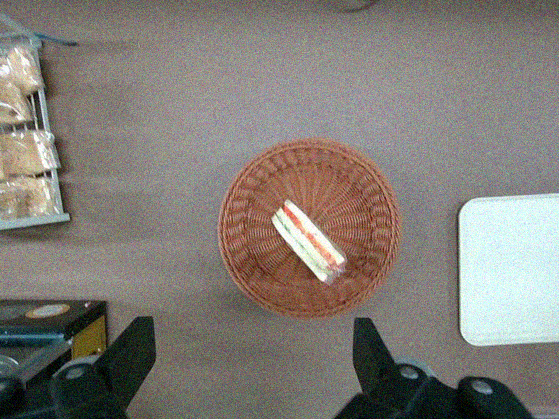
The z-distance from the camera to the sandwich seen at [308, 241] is 0.51m.
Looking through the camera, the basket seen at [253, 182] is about 0.56m away.
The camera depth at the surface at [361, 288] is 0.56m.
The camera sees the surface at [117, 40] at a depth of 0.58m.
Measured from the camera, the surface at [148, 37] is 0.58m away.
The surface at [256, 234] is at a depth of 0.59m.
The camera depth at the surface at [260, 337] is 0.62m.
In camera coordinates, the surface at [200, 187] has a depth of 0.60m.
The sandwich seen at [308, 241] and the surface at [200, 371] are 0.33m apart.
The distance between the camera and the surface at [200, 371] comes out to 0.62m.
